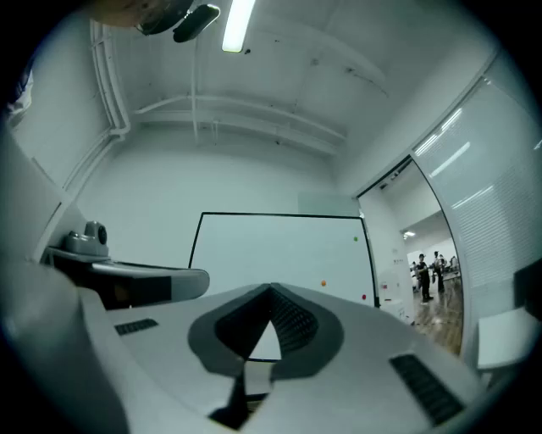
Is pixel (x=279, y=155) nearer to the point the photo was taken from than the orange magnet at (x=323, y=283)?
No.
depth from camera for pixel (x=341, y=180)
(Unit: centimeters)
192.6cm.
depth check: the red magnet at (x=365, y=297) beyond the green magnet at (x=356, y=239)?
No.
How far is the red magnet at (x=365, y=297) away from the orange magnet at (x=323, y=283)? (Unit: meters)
0.304m.
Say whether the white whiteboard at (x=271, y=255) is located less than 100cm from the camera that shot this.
Yes.
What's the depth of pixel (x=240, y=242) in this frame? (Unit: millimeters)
766mm.
